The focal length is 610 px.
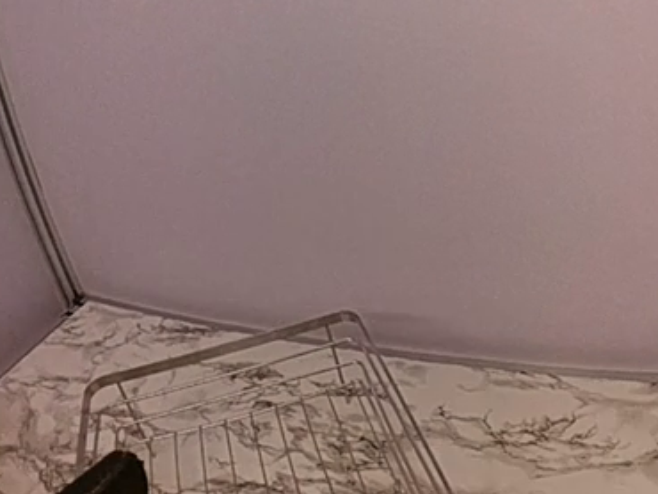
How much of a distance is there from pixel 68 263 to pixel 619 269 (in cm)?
88.3

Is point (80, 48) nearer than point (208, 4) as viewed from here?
No

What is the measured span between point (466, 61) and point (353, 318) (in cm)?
34.9

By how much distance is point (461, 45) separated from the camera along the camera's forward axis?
0.538 m

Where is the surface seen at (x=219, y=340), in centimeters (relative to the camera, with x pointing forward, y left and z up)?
(84.6, 15.3, -13.1)

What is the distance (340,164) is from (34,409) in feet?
1.771

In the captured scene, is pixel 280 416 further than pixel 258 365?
No

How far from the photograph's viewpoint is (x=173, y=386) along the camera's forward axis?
775 mm

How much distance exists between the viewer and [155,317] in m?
0.923

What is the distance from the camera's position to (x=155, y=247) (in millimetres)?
891

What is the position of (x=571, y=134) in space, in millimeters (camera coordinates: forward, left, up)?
(534, -226, 104)

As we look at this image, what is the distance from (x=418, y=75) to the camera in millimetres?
573

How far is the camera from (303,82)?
24.98 inches

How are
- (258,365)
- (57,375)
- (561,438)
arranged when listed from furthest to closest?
(57,375)
(258,365)
(561,438)

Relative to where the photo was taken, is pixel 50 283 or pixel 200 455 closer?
pixel 200 455

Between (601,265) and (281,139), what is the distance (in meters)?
0.376

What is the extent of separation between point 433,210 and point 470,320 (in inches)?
5.81

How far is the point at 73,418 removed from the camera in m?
0.746

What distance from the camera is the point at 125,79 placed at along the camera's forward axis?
74.8 centimetres

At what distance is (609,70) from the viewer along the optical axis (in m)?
0.487

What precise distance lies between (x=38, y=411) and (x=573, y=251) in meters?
0.708

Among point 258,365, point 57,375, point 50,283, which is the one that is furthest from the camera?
point 50,283

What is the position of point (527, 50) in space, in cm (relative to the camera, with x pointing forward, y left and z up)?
(51.2, -17.8, 17.6)
